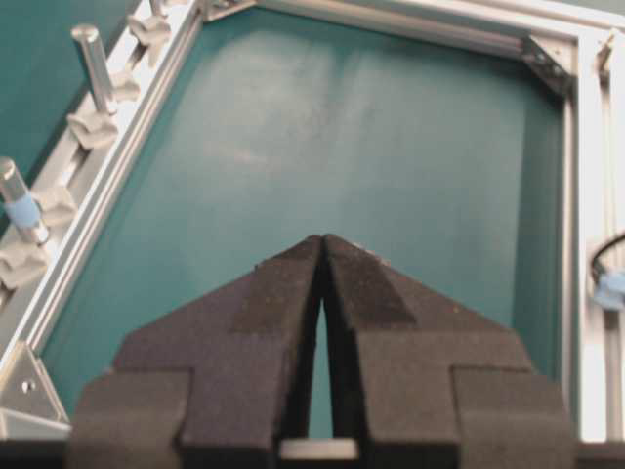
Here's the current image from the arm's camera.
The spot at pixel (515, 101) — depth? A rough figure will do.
around 0.40 metres
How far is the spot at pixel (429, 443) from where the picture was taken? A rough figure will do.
around 0.06 metres
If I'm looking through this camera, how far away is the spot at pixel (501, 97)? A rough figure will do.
around 0.40 metres
